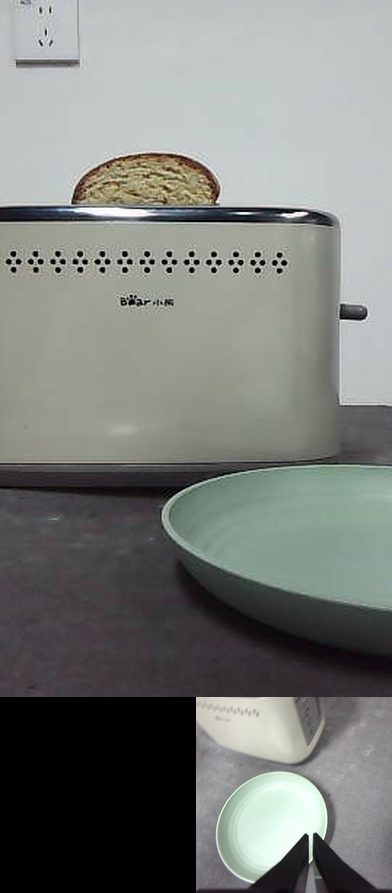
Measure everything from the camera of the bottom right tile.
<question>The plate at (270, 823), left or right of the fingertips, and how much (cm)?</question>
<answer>left 7.4</answer>
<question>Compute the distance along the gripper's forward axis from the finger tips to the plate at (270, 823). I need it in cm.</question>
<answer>19.5</answer>
